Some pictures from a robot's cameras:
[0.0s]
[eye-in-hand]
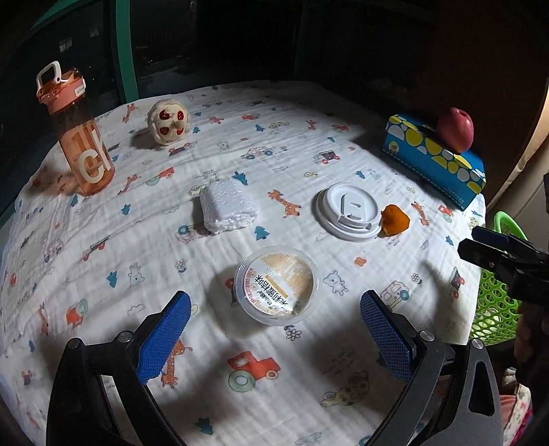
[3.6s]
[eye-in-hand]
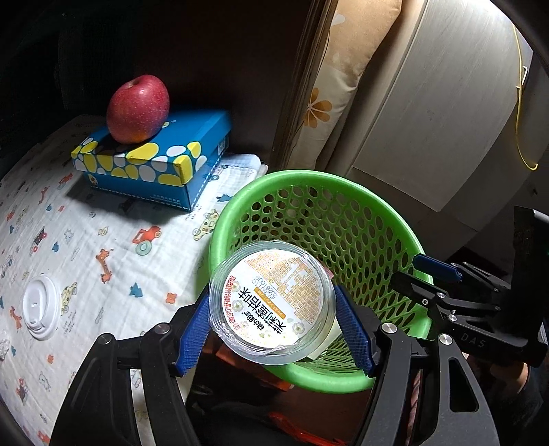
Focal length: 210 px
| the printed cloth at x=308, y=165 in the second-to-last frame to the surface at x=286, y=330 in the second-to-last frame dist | 24 cm |
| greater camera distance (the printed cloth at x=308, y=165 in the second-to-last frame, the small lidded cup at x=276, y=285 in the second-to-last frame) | The printed cloth |
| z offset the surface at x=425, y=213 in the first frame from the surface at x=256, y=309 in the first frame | 13 cm |
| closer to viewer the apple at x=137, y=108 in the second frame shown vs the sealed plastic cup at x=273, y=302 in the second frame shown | The sealed plastic cup |
